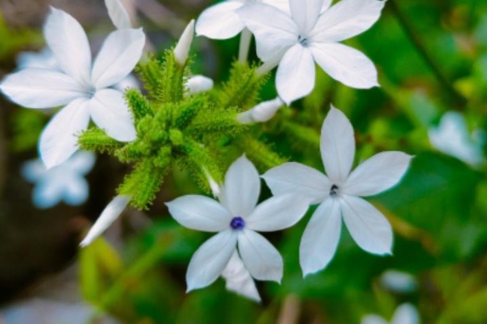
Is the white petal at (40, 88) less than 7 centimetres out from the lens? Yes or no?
No
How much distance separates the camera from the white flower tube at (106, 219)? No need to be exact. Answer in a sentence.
The white flower tube at (106, 219) appears at a camera distance of 12 centimetres.
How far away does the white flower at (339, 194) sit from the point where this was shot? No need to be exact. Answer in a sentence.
The distance from the camera to the white flower at (339, 194) is 13 centimetres.
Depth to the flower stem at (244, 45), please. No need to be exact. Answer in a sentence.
From where the picture was taken, the flower stem at (244, 45) is about 14 centimetres away.
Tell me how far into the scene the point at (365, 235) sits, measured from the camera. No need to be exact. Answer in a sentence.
From where the picture was taken, the point at (365, 235) is about 13 centimetres away.
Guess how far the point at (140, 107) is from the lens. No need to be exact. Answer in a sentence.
The camera sees the point at (140, 107) at a depth of 12 centimetres.
